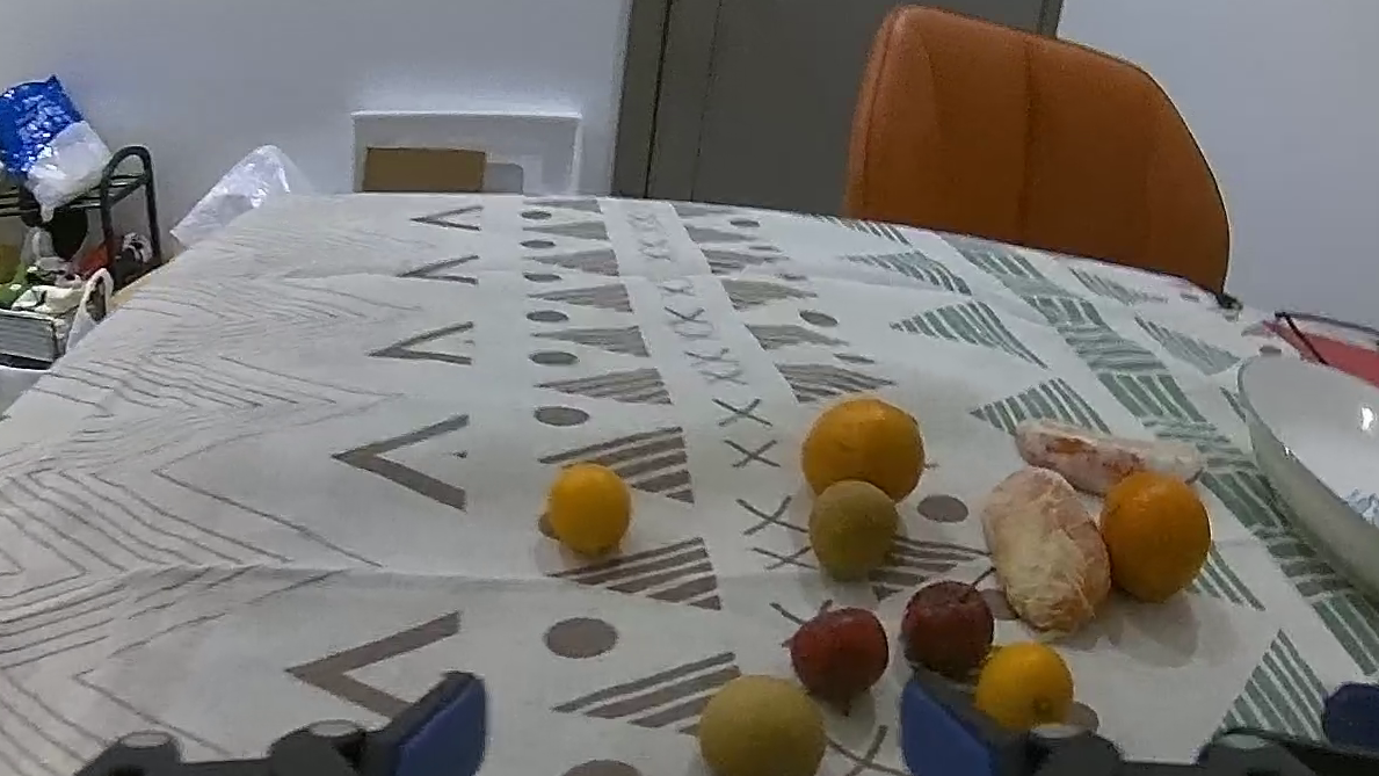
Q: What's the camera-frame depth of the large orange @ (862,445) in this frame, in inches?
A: 10.3in
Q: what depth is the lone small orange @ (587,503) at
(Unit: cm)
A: 24.2cm
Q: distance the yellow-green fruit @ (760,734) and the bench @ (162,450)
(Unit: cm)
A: 21.8cm
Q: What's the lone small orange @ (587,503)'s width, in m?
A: 0.025m
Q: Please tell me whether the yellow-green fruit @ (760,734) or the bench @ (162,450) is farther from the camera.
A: The bench
